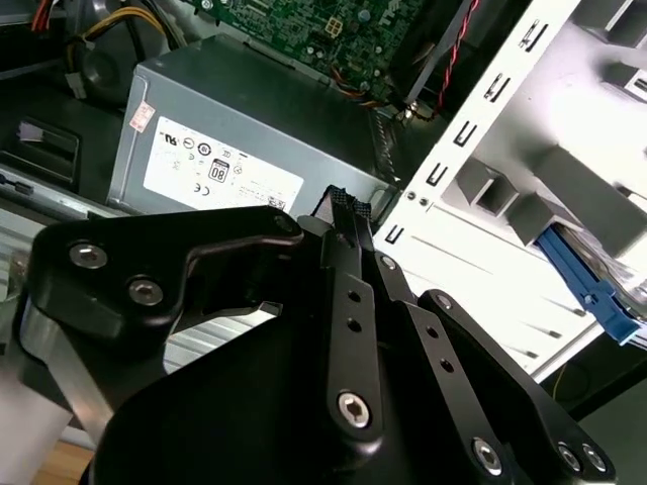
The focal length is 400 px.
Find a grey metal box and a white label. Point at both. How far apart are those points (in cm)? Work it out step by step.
Grey metal box: pixel (225, 126), depth ≈ 19.6 cm
White label: pixel (196, 171), depth ≈ 20.9 cm
Difference across the image ≈ 2.7 cm
Depth difference = 20.9 - 19.6 = 1.3 cm
Distance = √(difference across the image² + depth difference²) = √(2.7² + 1.3²) = 3.0 cm
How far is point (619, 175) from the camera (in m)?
0.355
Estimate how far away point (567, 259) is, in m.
0.316
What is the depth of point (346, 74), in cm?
31.1
